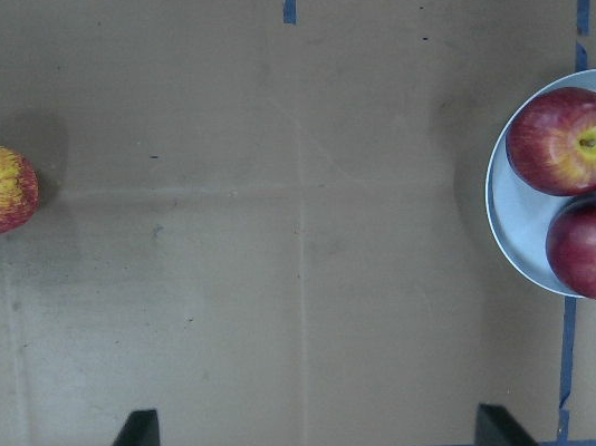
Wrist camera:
(1) Figure out whether the dark red apple @ <589, 233> lies left or right of the hand.
Solution: right
(2) Forward gap along the gripper's pointing direction between gripper tips and the dark red apple @ <589, 233>?
Solution: 8.9 in
